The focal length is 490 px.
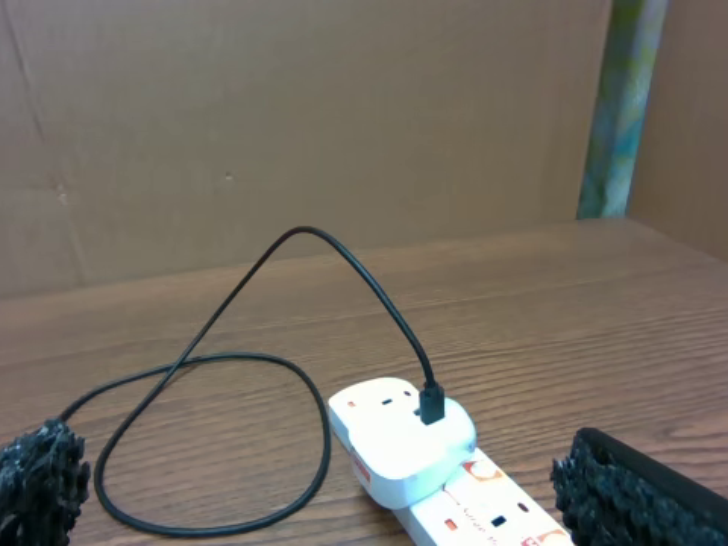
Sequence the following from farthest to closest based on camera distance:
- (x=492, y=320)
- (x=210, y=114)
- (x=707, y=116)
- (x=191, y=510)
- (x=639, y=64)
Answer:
1. (x=639, y=64)
2. (x=707, y=116)
3. (x=210, y=114)
4. (x=492, y=320)
5. (x=191, y=510)

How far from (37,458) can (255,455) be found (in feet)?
0.92

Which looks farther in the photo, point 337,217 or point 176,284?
point 337,217

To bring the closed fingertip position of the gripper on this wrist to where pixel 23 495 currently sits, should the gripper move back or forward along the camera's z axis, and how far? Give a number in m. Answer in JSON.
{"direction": "back", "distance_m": 0.022}

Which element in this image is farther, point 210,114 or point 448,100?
point 448,100

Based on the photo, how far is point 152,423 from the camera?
0.37m

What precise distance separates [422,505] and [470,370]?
0.556ft

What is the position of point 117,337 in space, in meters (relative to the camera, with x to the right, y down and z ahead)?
(-0.249, 0.065, 0.480)

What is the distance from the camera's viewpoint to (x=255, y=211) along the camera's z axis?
61.0 centimetres

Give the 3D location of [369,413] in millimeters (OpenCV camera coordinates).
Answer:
(3, 95, 334)

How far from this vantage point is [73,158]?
53.4 cm

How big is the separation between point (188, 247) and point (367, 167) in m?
0.25

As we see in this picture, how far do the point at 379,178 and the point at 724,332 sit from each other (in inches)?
15.40

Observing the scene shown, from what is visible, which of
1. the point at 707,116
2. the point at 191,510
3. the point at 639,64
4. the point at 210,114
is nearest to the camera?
the point at 191,510

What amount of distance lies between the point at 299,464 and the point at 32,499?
0.27 m

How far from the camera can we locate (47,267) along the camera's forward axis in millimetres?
573

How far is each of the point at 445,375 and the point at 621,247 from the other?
364mm

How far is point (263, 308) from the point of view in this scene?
1.720ft

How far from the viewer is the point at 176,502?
30.2 cm

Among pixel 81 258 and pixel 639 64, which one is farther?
pixel 639 64

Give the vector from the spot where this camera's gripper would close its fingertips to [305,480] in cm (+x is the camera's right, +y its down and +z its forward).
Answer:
(-3.2, 10.0, 22.3)

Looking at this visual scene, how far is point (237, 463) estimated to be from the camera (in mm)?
331

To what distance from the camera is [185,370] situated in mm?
428

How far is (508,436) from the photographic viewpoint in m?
0.35

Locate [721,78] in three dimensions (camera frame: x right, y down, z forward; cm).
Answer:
(40.6, -22.2, 58.4)

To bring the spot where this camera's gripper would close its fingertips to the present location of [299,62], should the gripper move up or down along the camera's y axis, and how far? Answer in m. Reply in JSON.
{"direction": "up", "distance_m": 0.274}

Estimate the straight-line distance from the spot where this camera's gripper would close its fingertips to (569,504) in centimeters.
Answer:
4.9
